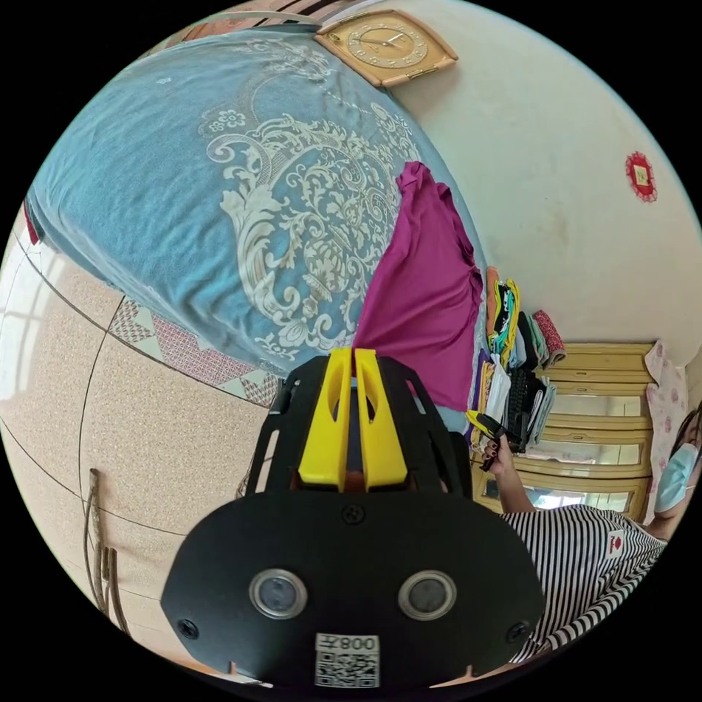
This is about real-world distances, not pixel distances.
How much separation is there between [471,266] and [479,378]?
53.0 cm

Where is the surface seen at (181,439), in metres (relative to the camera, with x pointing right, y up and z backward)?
(-0.658, -0.334, -0.596)

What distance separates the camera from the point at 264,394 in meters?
0.86

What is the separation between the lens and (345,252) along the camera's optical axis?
30.4cm

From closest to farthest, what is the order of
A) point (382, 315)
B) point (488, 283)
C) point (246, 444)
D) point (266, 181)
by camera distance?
point (266, 181), point (382, 315), point (246, 444), point (488, 283)

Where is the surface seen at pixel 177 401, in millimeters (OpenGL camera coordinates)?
(-646, -183, -598)

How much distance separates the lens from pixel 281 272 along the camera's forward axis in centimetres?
22.6

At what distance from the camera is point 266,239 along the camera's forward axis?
214mm

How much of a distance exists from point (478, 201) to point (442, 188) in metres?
0.56

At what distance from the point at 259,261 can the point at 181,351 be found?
67.3 centimetres

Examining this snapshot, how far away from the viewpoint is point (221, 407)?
723mm

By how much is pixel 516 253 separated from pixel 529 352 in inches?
29.67

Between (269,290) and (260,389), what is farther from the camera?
(260,389)

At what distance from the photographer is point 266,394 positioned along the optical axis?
34.10 inches

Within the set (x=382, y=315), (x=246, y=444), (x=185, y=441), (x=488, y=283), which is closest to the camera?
(x=382, y=315)

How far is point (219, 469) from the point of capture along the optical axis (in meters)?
0.69

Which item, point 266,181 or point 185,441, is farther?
point 185,441

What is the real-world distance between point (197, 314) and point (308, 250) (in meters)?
0.17

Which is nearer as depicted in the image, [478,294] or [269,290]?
[269,290]

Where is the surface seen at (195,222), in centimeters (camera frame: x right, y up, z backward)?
(-16.0, 13.4, -15.5)

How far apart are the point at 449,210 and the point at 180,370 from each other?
1.19 meters

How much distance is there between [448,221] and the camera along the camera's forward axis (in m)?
0.66

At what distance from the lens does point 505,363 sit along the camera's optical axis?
1.11m
